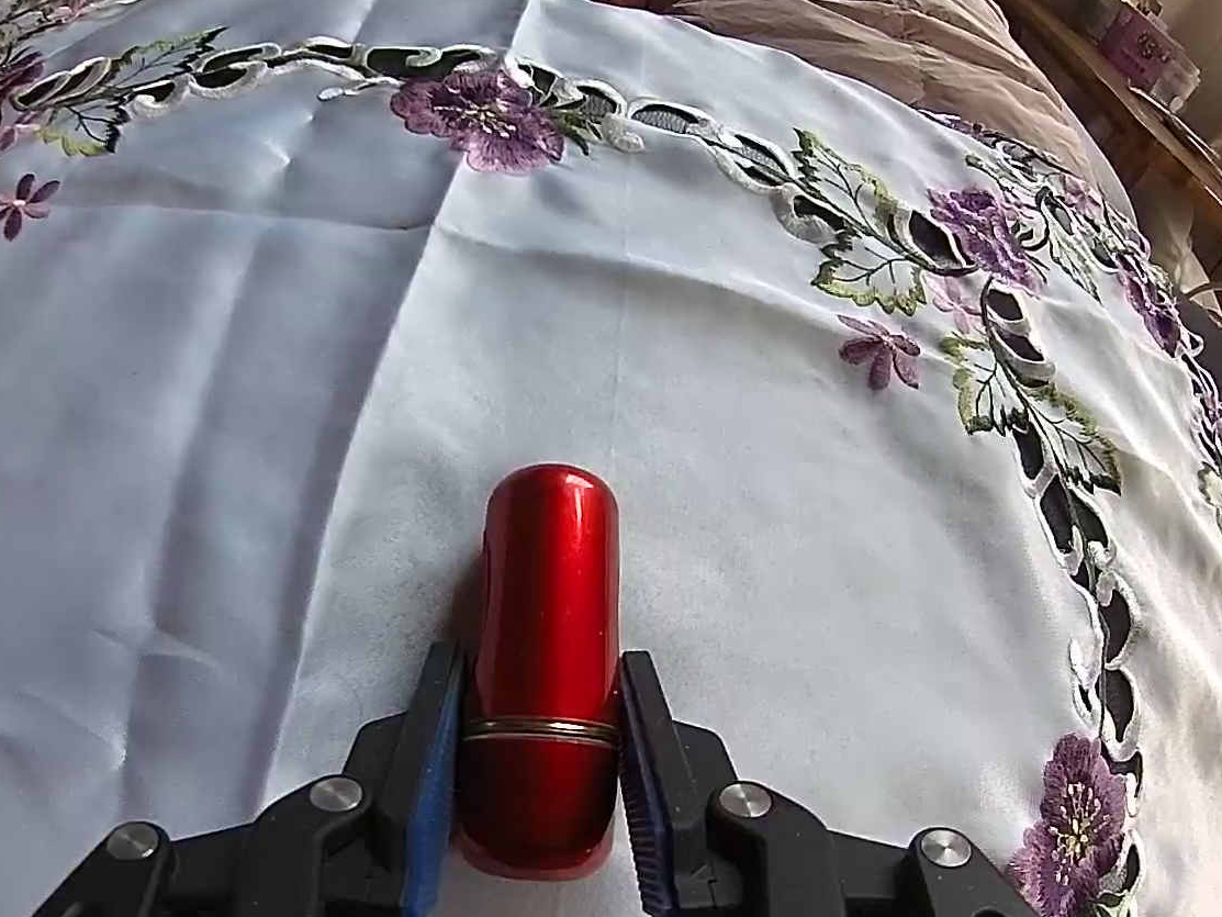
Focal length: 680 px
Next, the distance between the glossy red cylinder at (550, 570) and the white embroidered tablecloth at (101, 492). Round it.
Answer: 10 centimetres
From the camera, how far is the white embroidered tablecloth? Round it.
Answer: 12 centimetres
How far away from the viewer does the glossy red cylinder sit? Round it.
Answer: 11 centimetres
